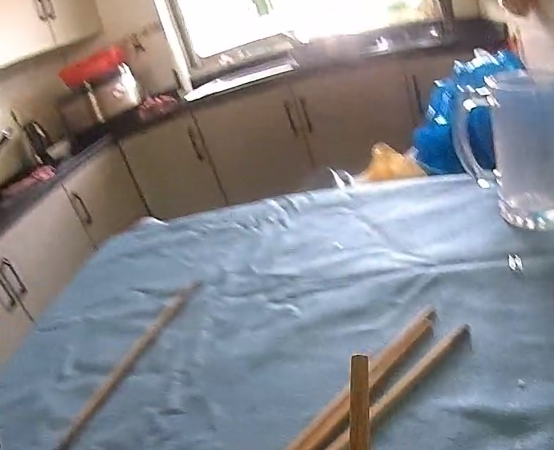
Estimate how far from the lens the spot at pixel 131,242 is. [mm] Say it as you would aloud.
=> Six hundred eighty-two millimetres.
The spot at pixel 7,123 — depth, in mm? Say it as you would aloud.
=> One thousand seven hundred eighty-six millimetres.
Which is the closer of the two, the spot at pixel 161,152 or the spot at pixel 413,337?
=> The spot at pixel 413,337.
